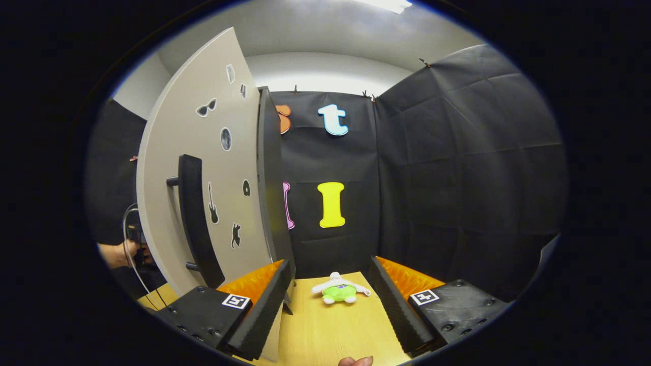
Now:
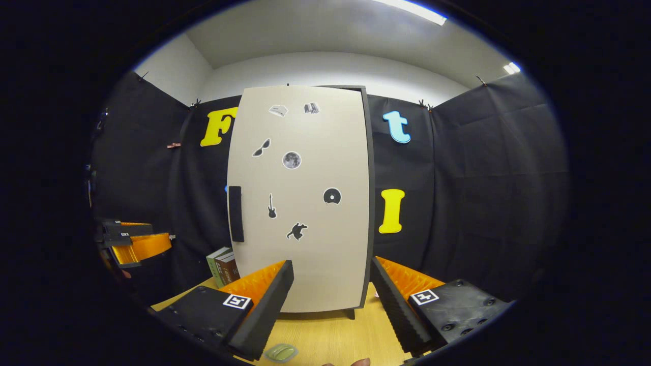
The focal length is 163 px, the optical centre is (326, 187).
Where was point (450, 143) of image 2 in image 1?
[395, 130]
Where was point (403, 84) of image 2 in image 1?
[346, 74]
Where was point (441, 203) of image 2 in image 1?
[388, 194]
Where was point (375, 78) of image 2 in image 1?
[316, 69]
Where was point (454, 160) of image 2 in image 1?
[400, 149]
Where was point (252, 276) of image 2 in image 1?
on the gripper
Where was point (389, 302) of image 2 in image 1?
on the gripper
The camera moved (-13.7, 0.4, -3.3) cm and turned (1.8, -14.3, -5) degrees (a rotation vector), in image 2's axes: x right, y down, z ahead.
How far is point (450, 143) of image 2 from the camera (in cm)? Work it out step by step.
In image 1: (395, 130)
Lens distortion: too large to triangulate
Estimated depth: about 73.5 cm
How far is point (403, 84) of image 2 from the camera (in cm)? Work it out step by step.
In image 1: (346, 74)
Lens distortion: too large to triangulate
Estimated depth: about 95.7 cm
